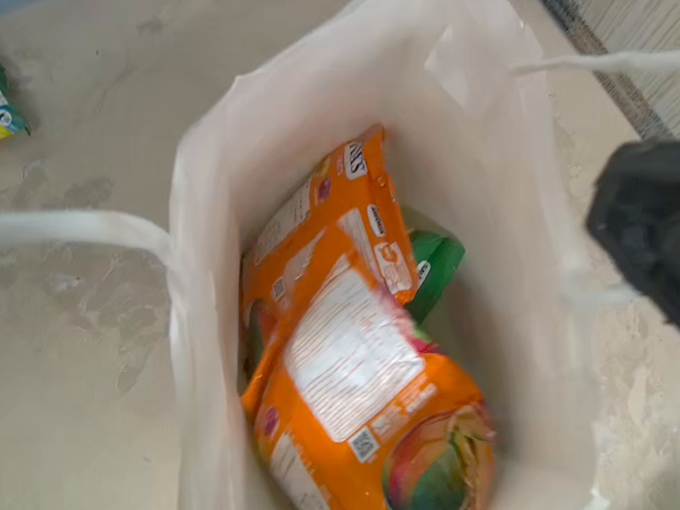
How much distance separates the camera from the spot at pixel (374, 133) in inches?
10.4 inches
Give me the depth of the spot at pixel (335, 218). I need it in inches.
9.8 inches
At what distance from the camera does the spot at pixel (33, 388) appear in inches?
15.4 inches
